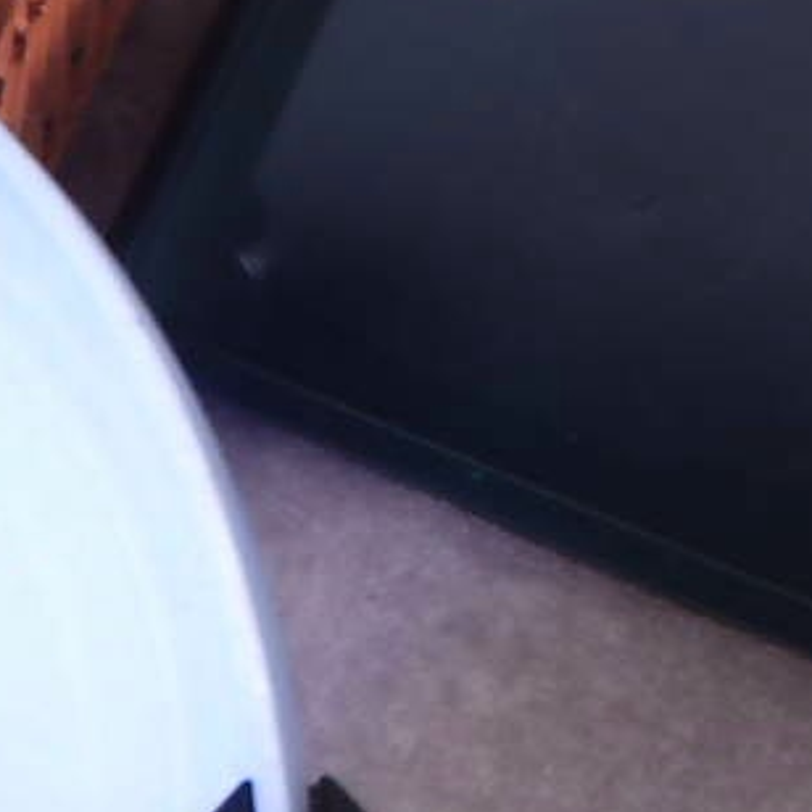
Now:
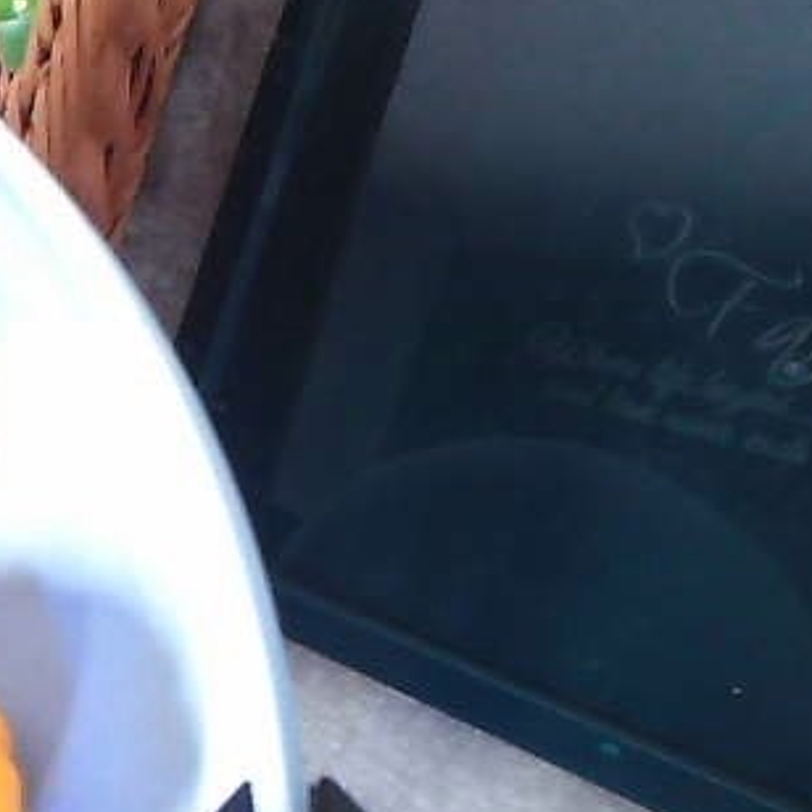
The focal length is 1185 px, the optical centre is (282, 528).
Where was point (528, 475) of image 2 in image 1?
[431, 285]
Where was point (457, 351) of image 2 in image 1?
[383, 188]
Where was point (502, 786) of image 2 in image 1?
[383, 520]
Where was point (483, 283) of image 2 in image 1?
[409, 138]
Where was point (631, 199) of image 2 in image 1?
[532, 86]
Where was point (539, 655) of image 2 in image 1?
[425, 418]
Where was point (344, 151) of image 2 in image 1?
[302, 24]
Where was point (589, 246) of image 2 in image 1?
[496, 118]
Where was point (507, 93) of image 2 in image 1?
out of view
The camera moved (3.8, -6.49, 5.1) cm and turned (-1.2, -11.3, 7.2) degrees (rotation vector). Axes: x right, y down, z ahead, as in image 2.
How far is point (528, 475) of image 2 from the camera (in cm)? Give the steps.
In image 1: (431, 285)
Lens distortion: small
With the camera's turn undone = (431, 285) rotated by (1.2, 11.3, -7.2) degrees = (643, 215)
Shift in y = 215 - 475 = -260 px
Pixels from centre = 215 - 528 = -313 px
Depth = (focal length · move down - pixels from centre · move ahead) / shift = (1185 · (-6.49) - (-313) · 5.1) / (-260) = (-7690.65 - (-1596.3)) / (-260) = -6094.35 / (-260) = 23.4 cm
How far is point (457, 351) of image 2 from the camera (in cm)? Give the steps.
In image 1: (383, 188)
Lens distortion: small
With the camera's turn undone = (383, 188) rotated by (1.2, 11.3, -7.2) degrees = (579, 123)
Shift in y = 123 - 351 = -228 px
Pixels from centre = 123 - 528 = -405 px
Depth = (focal length · move down - pixels from centre · move ahead) / shift = (1185 · (-6.49) - (-405) · 5.1) / (-228) = (-7690.65 - (-2065.5)) / (-228) = -5625.15 / (-228) = 24.7 cm
